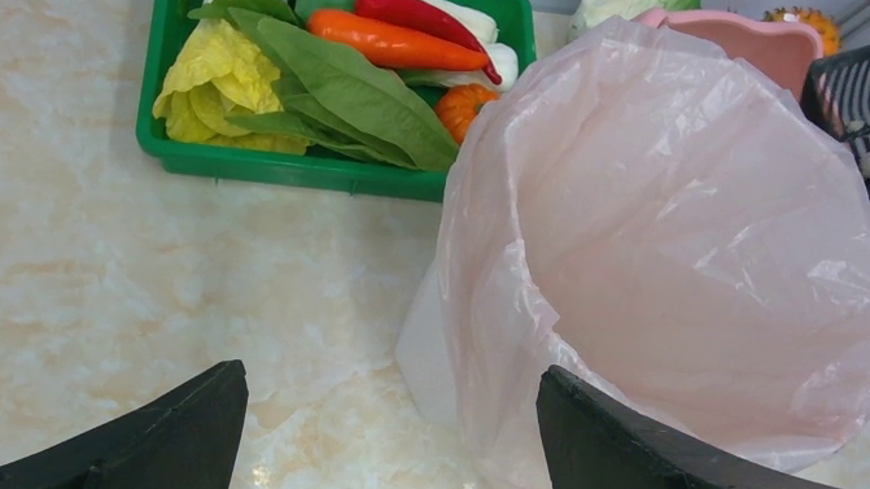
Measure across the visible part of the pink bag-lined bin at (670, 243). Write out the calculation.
Actual size ≈ 21.6 cm
Edge pixels: (477, 118), (809, 465)
Size in pixels = √((809 − 477)² + (465 − 118)²) = 480 px
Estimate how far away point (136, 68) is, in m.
0.53
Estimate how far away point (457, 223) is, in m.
0.27
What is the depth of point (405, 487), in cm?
47.7
